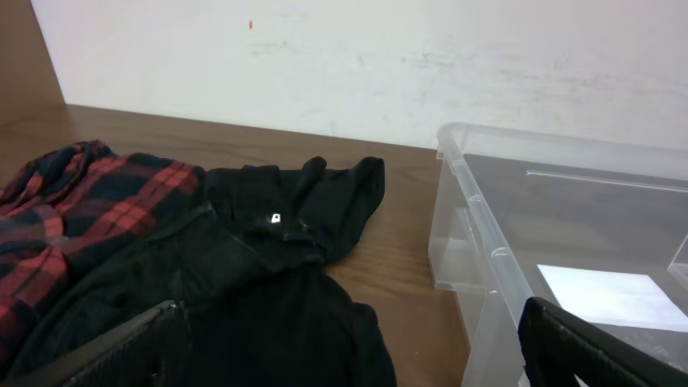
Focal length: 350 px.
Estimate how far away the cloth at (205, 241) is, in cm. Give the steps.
True size ≈ 28.0 cm
Edge pixels: (60, 299), (383, 172)
Size in pixels = √((383 − 60)² + (299 − 172)²) = 347 px
Distance = focal length × true size / size in pixels = 350 × 28.0 / 347 = 28.2 cm
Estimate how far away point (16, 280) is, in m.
0.237
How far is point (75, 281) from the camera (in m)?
0.260
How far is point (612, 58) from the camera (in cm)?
51.9
